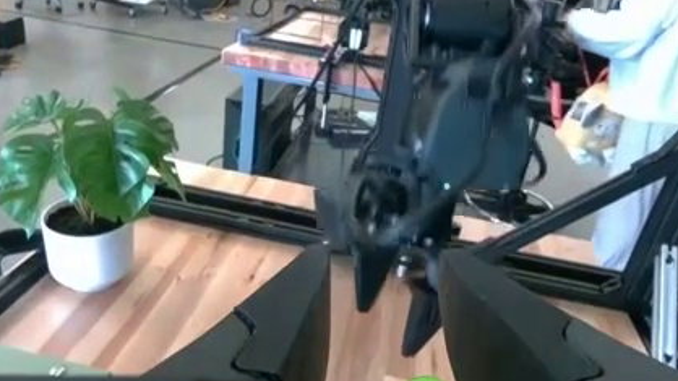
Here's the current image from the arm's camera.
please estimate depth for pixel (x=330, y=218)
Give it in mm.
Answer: Close to 374 mm.
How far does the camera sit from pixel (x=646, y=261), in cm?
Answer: That's 65.7 cm.
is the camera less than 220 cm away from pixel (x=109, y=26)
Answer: no
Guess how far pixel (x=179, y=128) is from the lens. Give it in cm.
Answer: I'd say 318.9 cm.
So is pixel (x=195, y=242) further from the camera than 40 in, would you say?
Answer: no
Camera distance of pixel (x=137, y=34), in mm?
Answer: 5122 mm or so.
